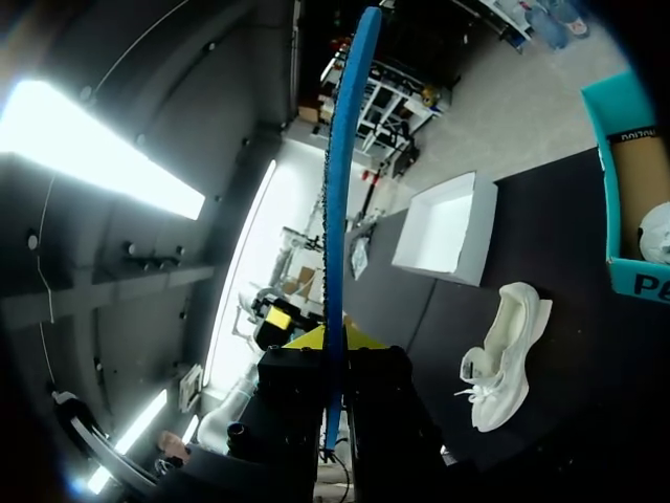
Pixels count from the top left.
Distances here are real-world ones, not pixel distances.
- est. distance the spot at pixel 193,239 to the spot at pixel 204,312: 1.7 metres
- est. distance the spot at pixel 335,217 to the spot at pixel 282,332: 0.4 metres
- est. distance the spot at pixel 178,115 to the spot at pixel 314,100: 3.0 metres
